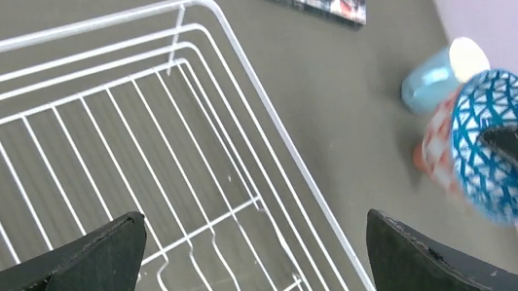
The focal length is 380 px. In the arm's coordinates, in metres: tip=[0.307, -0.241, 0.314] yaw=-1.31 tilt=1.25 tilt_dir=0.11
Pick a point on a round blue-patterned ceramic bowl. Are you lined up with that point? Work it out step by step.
Round blue-patterned ceramic bowl: at (496, 97)
Spot straight below the gripper: (141, 273)
Offset right in the picture ≈ 0.238 m
Offset up in the picture ≈ 0.131 m
Picture right, in the arm's axes = (cos(yaw), sin(yaw)) = (cos(-1.31), sin(-1.31)) = (0.258, -0.966)
Picture up, in the arm's axes = (-sin(yaw), cos(yaw)) = (0.966, 0.258)
Move = offset right × picture right + offset up × picture up = 0.238 × (0.258, -0.966) + 0.131 × (0.966, 0.258) = (0.188, -0.196) m
Target = tip + move = (0.307, -0.241) + (0.188, -0.196) = (0.495, -0.437) m
Length of the move = √(0.188² + (-0.196)²) = 0.272 m
Lined up (within 0.02 m)? 0.272 ≥ 0.02, so no
